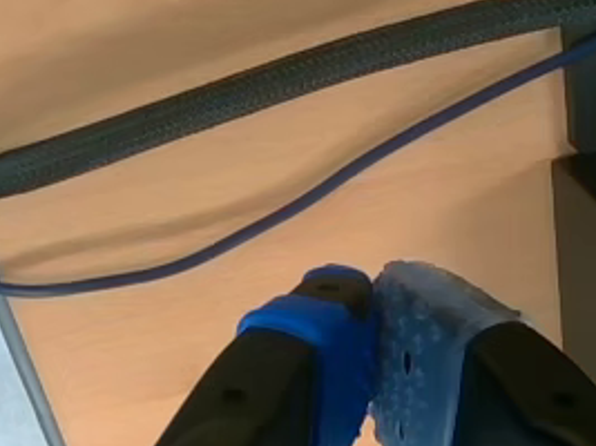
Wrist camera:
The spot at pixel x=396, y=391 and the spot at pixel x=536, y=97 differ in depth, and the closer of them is the spot at pixel x=396, y=391.
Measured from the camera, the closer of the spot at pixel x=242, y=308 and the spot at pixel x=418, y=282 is the spot at pixel x=418, y=282.
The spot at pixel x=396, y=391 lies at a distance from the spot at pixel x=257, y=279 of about 24.0 centimetres.
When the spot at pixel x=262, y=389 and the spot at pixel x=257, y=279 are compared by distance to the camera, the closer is the spot at pixel x=262, y=389.
